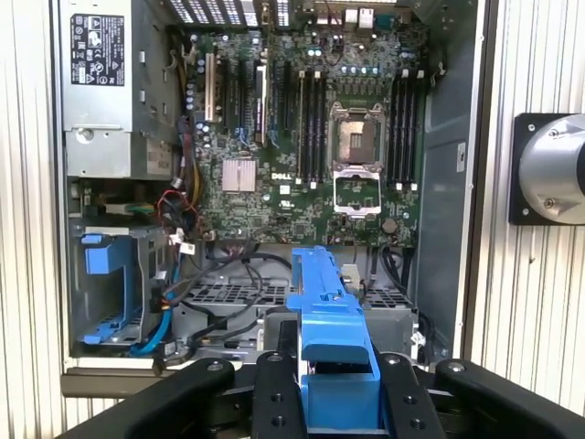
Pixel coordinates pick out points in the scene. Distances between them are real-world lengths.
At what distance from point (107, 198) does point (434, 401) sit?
402 millimetres

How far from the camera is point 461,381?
0.10 metres

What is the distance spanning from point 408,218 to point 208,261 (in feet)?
0.96

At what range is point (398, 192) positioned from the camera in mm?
505

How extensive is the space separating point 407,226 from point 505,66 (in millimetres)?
269

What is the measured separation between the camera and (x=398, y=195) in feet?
1.66

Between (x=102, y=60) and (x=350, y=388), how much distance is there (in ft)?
1.22

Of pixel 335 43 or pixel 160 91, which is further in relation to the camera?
pixel 335 43

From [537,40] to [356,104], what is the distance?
27.9 cm

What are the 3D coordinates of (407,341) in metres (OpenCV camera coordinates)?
(0.126, 0.128, 0.394)

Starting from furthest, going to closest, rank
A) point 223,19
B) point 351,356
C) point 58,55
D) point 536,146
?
point 536,146 > point 223,19 > point 58,55 > point 351,356

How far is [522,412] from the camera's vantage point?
9.0 centimetres

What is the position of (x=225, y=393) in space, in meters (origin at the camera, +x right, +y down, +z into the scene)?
(-0.019, 0.048, 0.102)

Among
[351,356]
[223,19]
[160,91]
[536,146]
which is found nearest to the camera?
[351,356]

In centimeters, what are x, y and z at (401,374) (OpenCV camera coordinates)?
(3.1, 4.3, 10.3)

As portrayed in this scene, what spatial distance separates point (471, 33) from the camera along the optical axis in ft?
1.17

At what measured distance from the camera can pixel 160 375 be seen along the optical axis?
14.28 inches

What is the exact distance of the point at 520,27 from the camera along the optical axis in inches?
19.91

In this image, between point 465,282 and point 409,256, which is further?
point 409,256

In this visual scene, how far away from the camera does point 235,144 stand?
0.50 m

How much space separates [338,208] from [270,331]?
181mm

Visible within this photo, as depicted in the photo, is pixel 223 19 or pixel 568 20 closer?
pixel 223 19

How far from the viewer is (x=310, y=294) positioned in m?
0.14
